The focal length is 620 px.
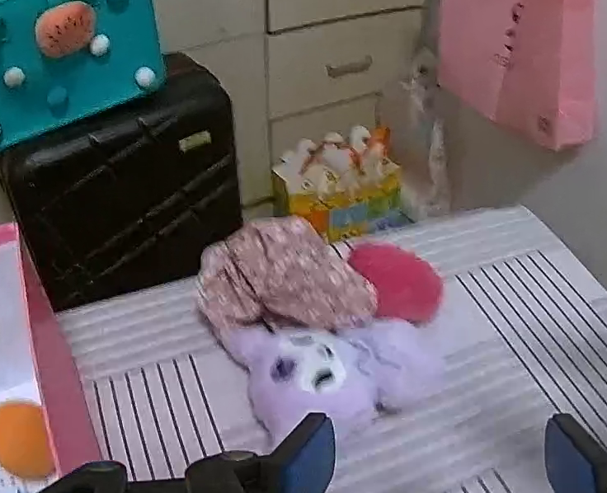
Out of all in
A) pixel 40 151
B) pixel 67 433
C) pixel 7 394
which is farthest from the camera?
pixel 40 151

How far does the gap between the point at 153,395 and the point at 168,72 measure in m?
0.67

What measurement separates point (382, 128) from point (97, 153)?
621 millimetres

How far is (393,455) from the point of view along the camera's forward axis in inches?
11.72

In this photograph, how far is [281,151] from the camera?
1.23 meters

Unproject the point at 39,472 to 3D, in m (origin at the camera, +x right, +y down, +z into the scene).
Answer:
(-0.139, 0.109, 0.277)

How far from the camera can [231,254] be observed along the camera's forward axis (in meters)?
0.32

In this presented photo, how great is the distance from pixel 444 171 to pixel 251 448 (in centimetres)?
101.9

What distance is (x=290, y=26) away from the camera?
1.06m

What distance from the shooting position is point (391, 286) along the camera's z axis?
0.34 metres

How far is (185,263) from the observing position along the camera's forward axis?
975 millimetres

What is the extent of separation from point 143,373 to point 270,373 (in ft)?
0.28

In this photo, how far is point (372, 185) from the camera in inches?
47.83

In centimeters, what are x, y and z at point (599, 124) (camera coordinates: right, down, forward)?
(42.3, -18.4, 80.9)

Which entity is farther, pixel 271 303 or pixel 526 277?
pixel 526 277

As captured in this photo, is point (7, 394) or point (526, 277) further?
point (526, 277)

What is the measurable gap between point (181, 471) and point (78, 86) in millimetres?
613

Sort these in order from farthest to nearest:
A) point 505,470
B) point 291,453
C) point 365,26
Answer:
point 365,26 > point 505,470 > point 291,453

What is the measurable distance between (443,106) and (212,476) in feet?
3.81

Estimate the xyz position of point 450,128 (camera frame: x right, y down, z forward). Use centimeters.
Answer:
(29.0, -24.1, 119.9)

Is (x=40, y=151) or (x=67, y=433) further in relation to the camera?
(x=40, y=151)

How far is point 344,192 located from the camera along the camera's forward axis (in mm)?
1196

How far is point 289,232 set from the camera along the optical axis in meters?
0.31
